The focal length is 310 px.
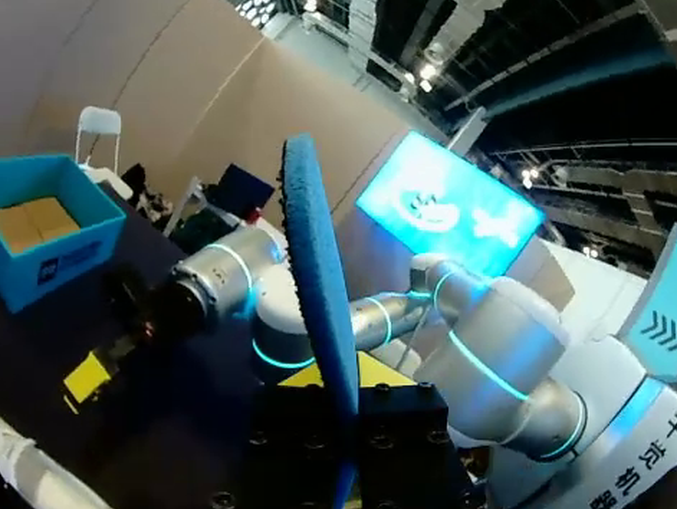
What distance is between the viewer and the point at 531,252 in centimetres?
195.8

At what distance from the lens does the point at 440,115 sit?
19.696 ft

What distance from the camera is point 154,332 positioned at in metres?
0.26

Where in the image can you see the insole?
[318,260]

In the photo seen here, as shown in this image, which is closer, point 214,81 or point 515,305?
point 515,305

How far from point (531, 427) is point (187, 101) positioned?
2.80 meters

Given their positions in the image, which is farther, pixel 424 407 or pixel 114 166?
pixel 114 166

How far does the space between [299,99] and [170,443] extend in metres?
2.33

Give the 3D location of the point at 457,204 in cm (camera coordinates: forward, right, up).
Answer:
(162.3, 67.9, 27.8)

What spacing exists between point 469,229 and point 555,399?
139.9cm

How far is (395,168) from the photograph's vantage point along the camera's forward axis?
187.0cm

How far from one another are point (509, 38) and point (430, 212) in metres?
3.91

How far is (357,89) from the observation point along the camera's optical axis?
2070mm

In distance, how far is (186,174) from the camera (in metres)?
2.37

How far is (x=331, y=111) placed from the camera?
2123 millimetres

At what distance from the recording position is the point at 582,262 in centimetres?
239.9

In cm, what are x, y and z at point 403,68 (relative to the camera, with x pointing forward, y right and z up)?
(567.0, 138.8, 407.9)

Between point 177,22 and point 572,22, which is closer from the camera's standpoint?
point 177,22
